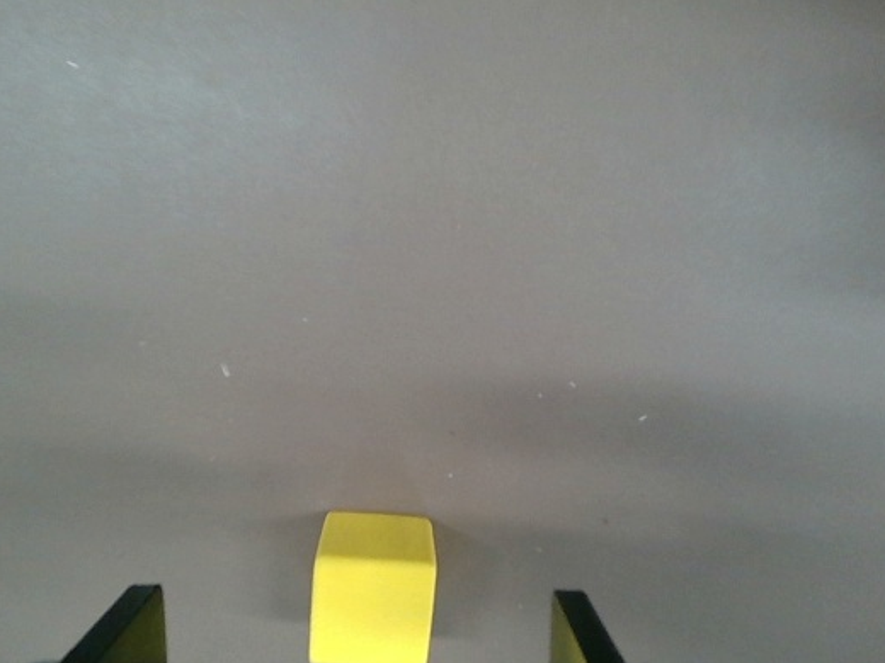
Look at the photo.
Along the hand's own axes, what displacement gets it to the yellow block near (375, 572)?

0.1 cm left, 3.3 cm down and 9.3 cm forward

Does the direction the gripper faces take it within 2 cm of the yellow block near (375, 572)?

No

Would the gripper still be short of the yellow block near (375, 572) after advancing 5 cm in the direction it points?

Yes

